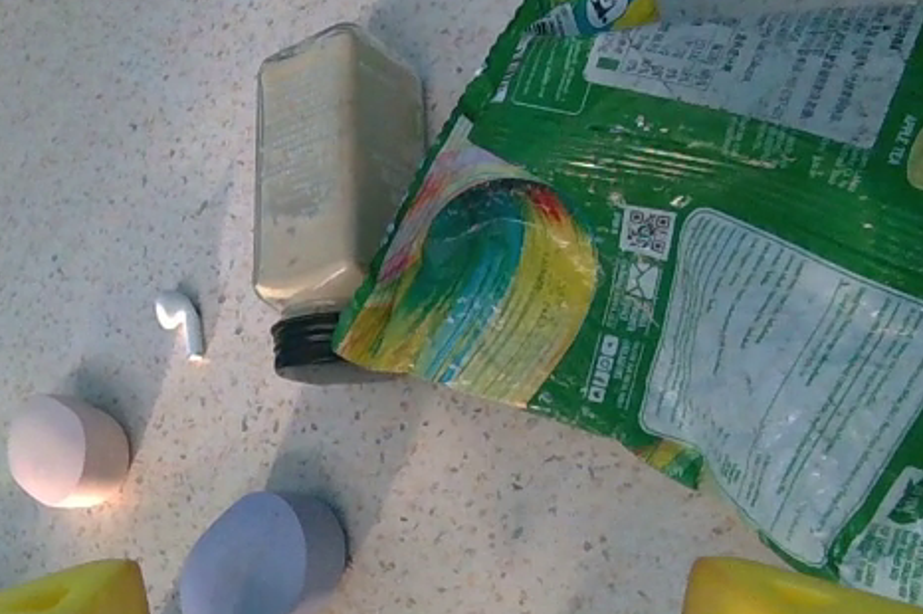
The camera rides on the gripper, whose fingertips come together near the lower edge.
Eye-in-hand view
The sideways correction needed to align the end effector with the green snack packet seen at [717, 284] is 7 centimeters to the right.
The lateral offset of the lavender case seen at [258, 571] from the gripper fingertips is 5 centimeters to the left.
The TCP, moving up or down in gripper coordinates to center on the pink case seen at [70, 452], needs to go 11 centimeters down.
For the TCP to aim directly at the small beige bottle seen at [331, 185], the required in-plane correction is 2 centimeters to the left and 1 centimeter up.
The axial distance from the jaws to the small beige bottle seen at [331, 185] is 15 centimeters.
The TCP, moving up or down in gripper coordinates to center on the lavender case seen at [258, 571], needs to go 10 centimeters down.
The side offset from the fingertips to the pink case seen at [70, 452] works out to 13 centimeters to the left.
